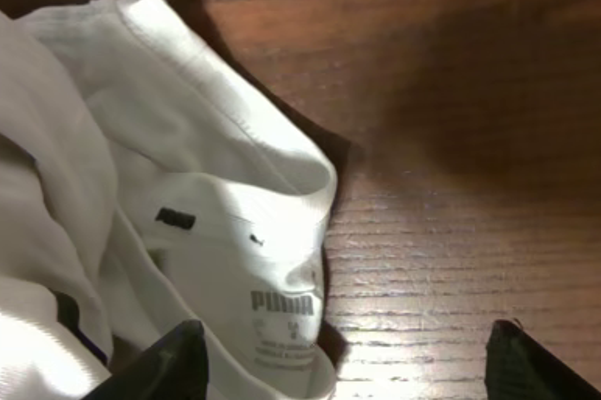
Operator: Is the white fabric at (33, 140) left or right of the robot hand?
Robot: left
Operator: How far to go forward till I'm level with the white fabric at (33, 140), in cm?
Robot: 4.9
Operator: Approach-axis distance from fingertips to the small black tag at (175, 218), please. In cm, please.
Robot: 6.6
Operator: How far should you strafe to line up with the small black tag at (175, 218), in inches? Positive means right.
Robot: -2.1
